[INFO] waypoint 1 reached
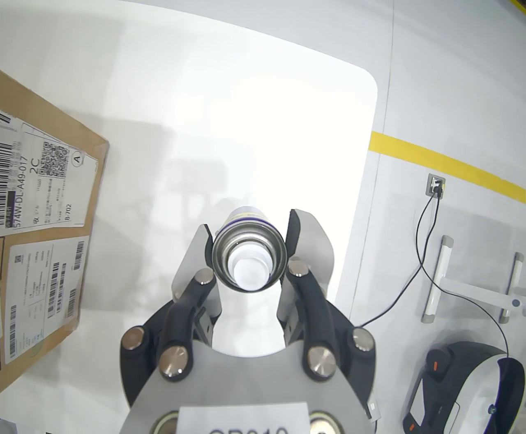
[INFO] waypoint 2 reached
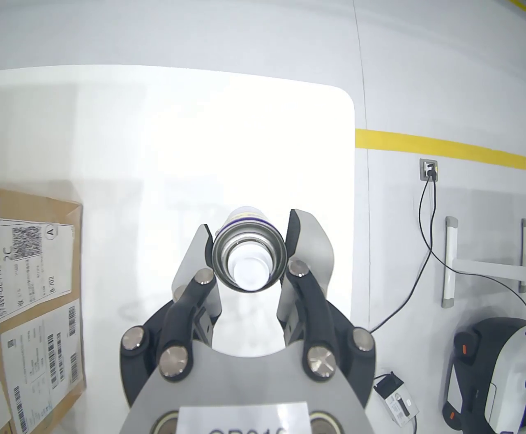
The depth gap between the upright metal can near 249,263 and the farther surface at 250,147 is 0.159 metres.
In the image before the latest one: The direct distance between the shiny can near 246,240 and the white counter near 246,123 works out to 0.196 metres.
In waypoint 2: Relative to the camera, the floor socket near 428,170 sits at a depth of 1.001 metres.
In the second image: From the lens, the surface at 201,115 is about 0.245 metres away.
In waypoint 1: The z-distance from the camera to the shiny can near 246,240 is 0.099 metres.
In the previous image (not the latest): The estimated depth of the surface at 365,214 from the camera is 0.949 metres.
